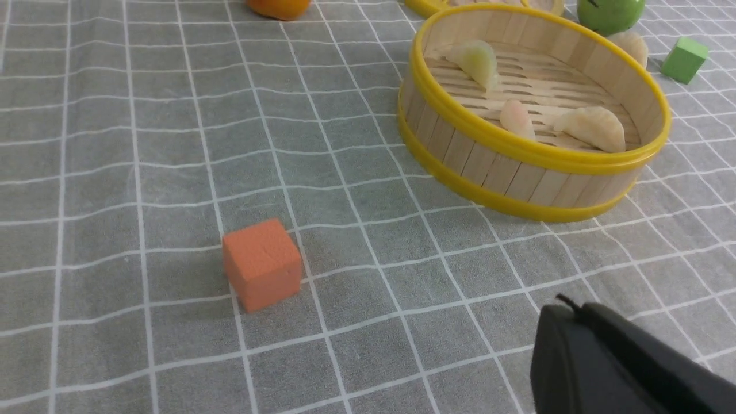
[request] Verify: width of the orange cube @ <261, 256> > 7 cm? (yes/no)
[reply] No.
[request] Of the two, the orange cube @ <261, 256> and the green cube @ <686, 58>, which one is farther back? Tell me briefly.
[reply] Probably the green cube.
